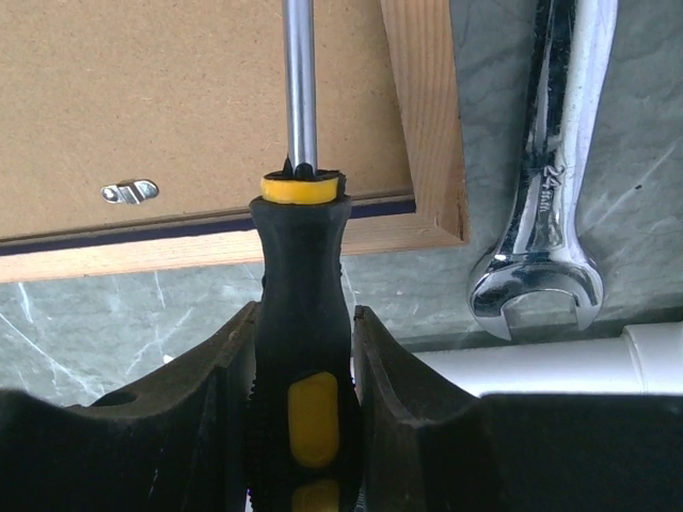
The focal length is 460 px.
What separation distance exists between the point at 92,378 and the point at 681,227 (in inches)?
12.51

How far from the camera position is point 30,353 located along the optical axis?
0.28 meters

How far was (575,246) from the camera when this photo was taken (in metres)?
0.16

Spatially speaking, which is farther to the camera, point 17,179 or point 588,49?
point 17,179

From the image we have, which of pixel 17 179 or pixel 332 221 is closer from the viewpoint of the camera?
pixel 332 221

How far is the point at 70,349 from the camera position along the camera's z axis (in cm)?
27.0

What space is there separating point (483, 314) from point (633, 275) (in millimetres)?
54

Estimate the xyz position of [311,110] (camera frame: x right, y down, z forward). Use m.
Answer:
(-0.007, -0.032, 0.101)

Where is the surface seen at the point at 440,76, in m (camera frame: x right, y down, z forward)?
(0.024, -0.043, 0.112)

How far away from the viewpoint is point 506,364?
188 mm

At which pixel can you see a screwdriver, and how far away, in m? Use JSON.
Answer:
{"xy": [299, 268], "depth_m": 0.105}

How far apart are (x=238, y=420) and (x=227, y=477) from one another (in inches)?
0.53

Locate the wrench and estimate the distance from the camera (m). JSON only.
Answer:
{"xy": [550, 161], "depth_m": 0.138}

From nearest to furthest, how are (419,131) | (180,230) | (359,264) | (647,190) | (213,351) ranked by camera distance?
(213,351) → (419,131) → (647,190) → (180,230) → (359,264)

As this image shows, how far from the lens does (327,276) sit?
10.8cm

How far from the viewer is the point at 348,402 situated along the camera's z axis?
112 millimetres

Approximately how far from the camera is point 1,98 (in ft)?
0.48

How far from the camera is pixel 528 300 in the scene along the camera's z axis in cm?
18.4

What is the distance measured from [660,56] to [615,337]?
0.12 m
